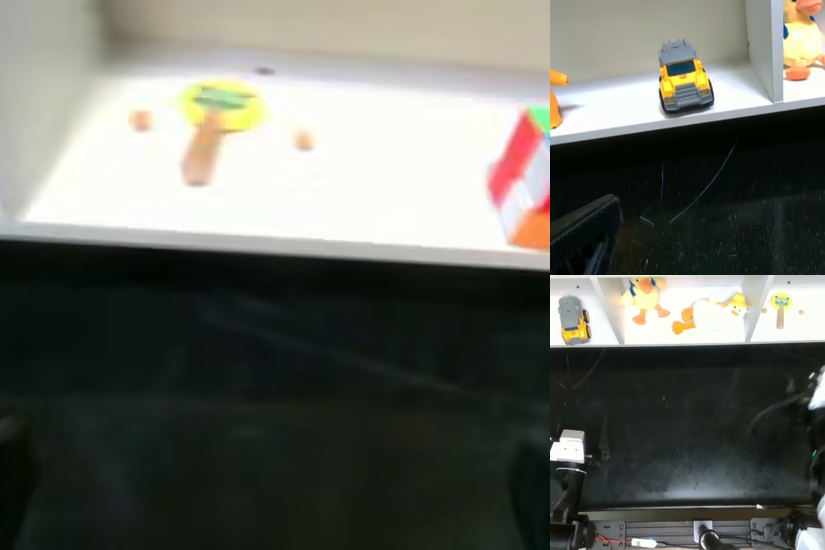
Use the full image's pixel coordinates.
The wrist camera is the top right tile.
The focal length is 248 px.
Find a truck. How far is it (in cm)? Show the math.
Pixel: (685, 76)
Opposite edges: (660, 79), (704, 71)
Size in pixels = √((704 − 660)² + (79 − 71)²) = 45 px
Physical size ≈ 5.5 cm
Distance from the camera = focal length × physical size ÷ size in pixels = 248 × 5.5 ÷ 45 = 30.3 cm
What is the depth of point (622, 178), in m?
0.372
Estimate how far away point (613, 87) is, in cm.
40.9
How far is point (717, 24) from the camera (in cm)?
41.9
